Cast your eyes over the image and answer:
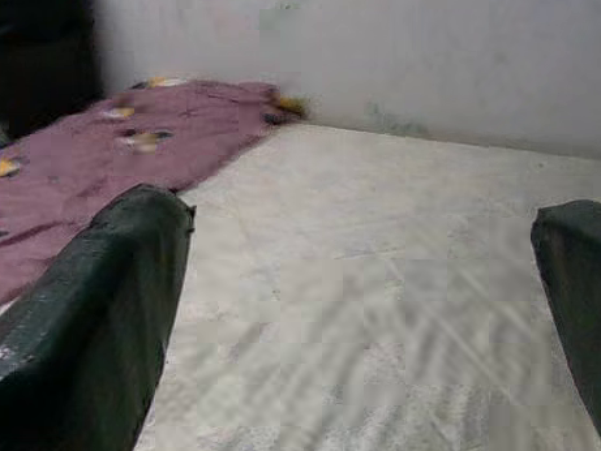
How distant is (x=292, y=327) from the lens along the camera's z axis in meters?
0.73

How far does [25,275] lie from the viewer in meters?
0.87

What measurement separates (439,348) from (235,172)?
2.221ft

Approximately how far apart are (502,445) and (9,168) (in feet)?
3.97

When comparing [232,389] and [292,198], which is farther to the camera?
[292,198]

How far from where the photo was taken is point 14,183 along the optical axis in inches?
46.92

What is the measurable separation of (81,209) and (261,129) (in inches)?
20.64

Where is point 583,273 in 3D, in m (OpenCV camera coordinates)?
(0.046, 0.008, 0.083)

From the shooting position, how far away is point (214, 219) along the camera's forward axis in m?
1.01

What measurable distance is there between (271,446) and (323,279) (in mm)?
296

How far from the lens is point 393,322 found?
0.72 meters

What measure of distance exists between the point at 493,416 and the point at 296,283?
341mm

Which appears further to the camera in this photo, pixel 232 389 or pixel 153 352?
pixel 232 389

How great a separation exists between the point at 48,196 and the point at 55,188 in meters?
0.03

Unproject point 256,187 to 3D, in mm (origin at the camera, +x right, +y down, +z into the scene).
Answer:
(-92, -83, 1120)

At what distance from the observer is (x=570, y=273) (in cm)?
8.9

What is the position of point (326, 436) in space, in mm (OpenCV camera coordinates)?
(29, 225, 576)

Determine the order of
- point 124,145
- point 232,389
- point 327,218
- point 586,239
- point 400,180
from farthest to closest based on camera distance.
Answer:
point 124,145 → point 400,180 → point 327,218 → point 232,389 → point 586,239

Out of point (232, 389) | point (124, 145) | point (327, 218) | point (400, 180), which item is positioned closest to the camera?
point (232, 389)

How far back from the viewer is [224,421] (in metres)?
0.60

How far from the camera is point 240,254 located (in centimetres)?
89.4

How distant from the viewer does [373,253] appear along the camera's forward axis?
0.87 metres
